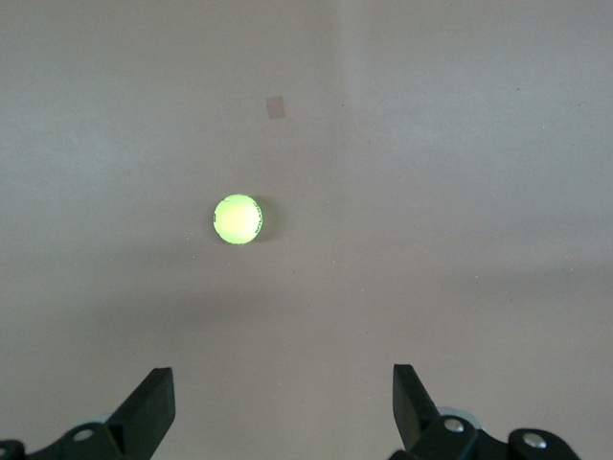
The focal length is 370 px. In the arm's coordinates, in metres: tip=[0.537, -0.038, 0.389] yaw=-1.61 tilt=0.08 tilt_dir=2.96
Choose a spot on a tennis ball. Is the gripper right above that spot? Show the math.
Tennis ball: pixel (237, 218)
Spot straight below the gripper: (305, 231)
Gap right in the picture ~ -0.092 m
Gap up in the picture ~ 0.027 m
Picture right, in the arm's axes = (cos(yaw), sin(yaw)) = (cos(-1.61), sin(-1.61)) = (-0.039, -0.999)
Picture up, in the arm's axes = (-sin(yaw), cos(yaw)) = (0.999, -0.039)
Move = gap right * picture right + gap up * picture up = -0.092 * (-0.039, -0.999) + 0.027 * (0.999, -0.039) = (0.031, 0.091) m
Target = tip + move = (0.537, -0.038) + (0.031, 0.091) = (0.568, 0.053) m
Distance to move = sqrt(0.031**2 + 0.091**2) = 0.096 m
Lined up (within 0.02 m)? 0.096 >= 0.02, so no
